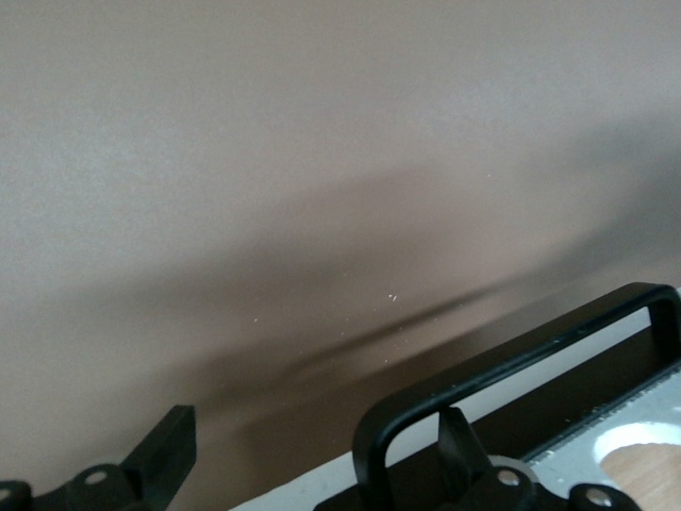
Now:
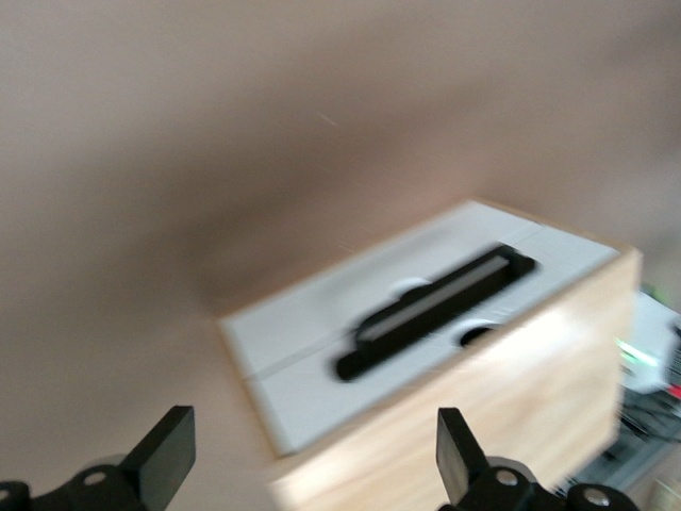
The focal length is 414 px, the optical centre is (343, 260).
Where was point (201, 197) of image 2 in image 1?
[201, 413]
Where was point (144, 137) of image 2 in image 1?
[133, 331]
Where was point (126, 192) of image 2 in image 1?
[92, 406]
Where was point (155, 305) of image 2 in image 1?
out of view
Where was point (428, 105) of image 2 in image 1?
[509, 292]
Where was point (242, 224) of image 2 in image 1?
[254, 450]
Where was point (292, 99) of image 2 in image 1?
[339, 284]
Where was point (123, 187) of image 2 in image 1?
[90, 400]
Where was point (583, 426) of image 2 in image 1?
out of view
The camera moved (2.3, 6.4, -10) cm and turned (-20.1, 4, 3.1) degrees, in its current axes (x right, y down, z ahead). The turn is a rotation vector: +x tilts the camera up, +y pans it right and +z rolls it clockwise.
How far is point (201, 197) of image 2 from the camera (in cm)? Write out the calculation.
Match in image 1: (201, 413)
Lens distortion: small
With the camera's turn undone = (201, 413) rotated by (20.1, -4, -3.1) degrees = (183, 271)
Shift in y = 271 - 197 = 74 px
Pixels from centre = 271 - 260 = 11 px
Depth = (focal length * move down - pixels from centre * move ahead) / shift = (414 * 6.4 - 11 * (-10)) / 74 = (2649.6 - (-110)) / 74 = 2759.6 / 74 = 37.3 cm
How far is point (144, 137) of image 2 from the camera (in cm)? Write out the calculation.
Match in image 1: (133, 331)
Lens distortion: small
With the camera's turn undone = (133, 331) rotated by (20.1, -4, -3.1) degrees = (96, 197)
Shift in y = 197 - 137 = 60 px
Pixels from centre = 197 - 260 = -63 px
Depth = (focal length * move down - pixels from centre * move ahead) / shift = (414 * 6.4 - (-63) * (-10)) / 60 = (2649.6 - 630) / 60 = 2019.6 / 60 = 33.7 cm
